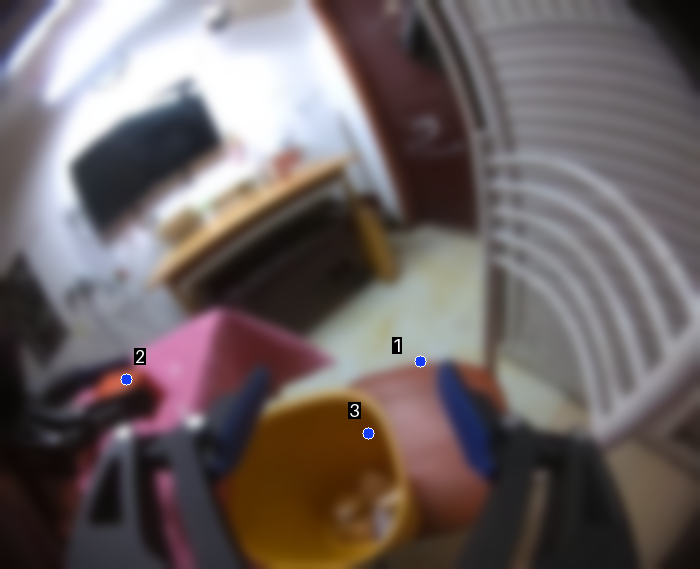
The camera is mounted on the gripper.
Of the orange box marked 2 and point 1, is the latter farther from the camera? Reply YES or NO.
YES

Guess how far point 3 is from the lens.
349 millimetres

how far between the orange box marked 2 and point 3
318 millimetres

